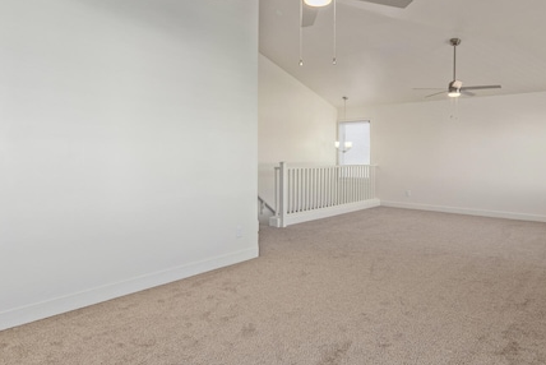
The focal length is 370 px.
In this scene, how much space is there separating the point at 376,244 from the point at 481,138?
376 cm

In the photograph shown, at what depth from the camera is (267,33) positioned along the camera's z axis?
6.00m

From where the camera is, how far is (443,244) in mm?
4933

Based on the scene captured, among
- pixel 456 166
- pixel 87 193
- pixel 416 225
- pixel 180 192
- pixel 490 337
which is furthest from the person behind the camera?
pixel 456 166

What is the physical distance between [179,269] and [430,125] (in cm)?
616

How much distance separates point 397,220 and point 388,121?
264 cm

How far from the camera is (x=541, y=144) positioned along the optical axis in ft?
20.7

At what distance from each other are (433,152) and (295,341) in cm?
637

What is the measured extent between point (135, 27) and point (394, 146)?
21.0 ft

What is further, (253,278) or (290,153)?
(290,153)

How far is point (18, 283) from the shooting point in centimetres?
287

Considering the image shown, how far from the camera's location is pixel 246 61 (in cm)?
415

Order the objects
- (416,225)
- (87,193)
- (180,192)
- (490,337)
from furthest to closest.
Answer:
1. (416,225)
2. (180,192)
3. (87,193)
4. (490,337)

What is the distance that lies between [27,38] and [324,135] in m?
6.80

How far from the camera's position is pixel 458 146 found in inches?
289

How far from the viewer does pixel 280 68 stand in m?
7.50

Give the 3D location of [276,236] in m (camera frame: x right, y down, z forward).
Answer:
(0.07, 0.77, 5.50)

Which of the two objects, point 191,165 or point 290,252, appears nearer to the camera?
point 191,165

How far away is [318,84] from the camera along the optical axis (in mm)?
7882

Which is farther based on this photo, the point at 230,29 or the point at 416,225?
the point at 416,225

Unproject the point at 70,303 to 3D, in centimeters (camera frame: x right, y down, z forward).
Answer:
(-155, 92, 309)

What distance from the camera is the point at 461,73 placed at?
6.04 meters

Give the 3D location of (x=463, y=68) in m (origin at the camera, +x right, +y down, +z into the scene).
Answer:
(3.16, -1.89, 5.84)
